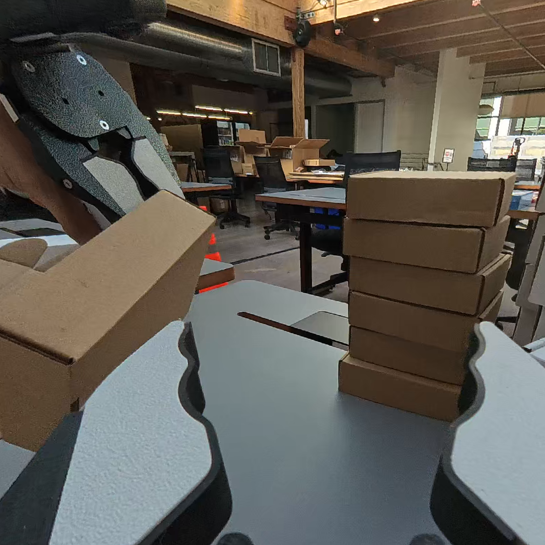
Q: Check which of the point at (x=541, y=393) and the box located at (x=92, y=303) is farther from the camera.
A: the box located at (x=92, y=303)
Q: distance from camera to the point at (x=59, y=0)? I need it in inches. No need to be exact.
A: approx. 9 in
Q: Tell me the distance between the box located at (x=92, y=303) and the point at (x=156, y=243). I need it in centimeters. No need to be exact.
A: approx. 6 cm
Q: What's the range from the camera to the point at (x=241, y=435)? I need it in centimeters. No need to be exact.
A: approx. 38 cm
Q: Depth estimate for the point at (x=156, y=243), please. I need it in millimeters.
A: approx. 243 mm
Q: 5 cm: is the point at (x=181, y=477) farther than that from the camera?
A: yes
